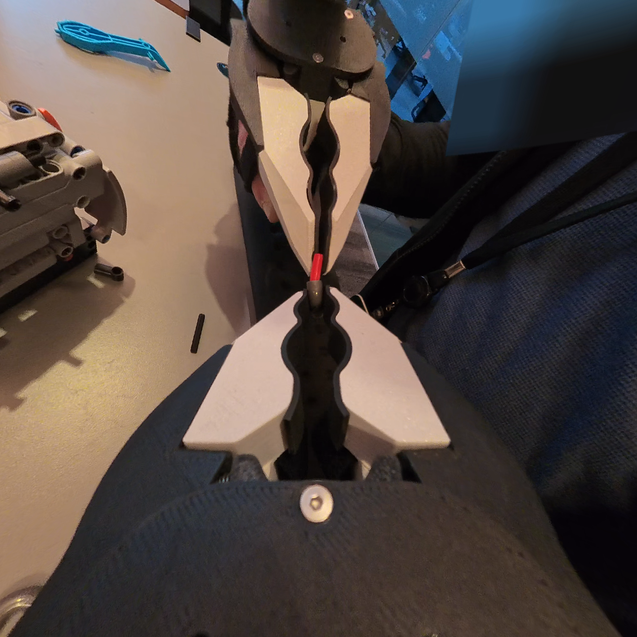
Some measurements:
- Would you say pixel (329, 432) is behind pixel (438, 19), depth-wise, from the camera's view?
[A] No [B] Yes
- [A] No
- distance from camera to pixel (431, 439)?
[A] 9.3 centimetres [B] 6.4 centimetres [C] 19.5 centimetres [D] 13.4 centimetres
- [B] 6.4 centimetres
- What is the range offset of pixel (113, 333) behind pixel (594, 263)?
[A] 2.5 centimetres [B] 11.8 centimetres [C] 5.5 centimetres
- [A] 2.5 centimetres
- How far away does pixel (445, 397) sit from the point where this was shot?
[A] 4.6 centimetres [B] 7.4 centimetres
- [B] 7.4 centimetres
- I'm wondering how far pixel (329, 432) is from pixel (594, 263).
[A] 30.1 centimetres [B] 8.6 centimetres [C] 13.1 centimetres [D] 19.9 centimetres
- [D] 19.9 centimetres
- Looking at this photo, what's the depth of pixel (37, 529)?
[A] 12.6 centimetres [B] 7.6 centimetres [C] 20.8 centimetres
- [A] 12.6 centimetres
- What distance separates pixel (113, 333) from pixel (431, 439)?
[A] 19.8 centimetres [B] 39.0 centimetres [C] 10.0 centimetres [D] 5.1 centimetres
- [A] 19.8 centimetres
